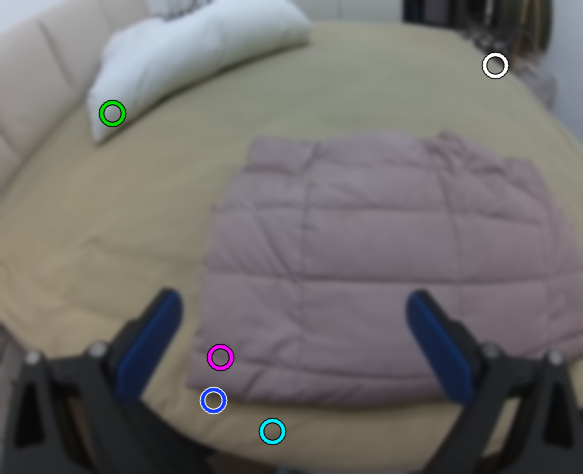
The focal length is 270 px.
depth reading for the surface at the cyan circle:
175 mm
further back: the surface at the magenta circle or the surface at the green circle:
the surface at the green circle
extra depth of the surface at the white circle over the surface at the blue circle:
255 mm
